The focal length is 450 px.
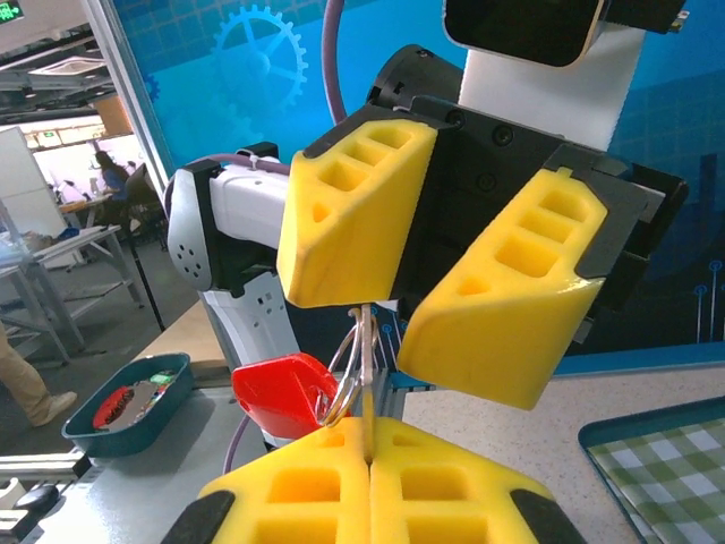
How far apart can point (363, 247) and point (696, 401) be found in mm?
656

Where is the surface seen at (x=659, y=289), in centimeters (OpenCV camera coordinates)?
(46.7, 2.1, 69.4)

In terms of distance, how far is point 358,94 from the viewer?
65.7 cm

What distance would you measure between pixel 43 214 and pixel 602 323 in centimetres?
408.2

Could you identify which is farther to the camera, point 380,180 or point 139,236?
point 139,236

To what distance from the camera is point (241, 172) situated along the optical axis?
1.176ft

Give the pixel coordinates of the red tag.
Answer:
(281, 391)

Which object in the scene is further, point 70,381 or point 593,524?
point 70,381

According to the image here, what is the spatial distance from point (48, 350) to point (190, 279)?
12.035ft

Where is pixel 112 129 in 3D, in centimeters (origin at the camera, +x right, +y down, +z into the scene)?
(-236.2, -137.9, 412.9)

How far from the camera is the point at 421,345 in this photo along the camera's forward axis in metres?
0.08

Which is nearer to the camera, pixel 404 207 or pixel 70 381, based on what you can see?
pixel 404 207

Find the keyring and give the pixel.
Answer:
(337, 398)

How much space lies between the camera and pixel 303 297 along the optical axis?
98 millimetres

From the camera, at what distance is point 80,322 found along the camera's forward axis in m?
3.78

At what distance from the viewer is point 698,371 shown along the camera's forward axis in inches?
25.46

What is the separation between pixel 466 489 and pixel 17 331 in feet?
13.55

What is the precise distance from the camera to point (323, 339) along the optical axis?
0.85m

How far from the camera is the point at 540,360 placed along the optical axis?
91 mm
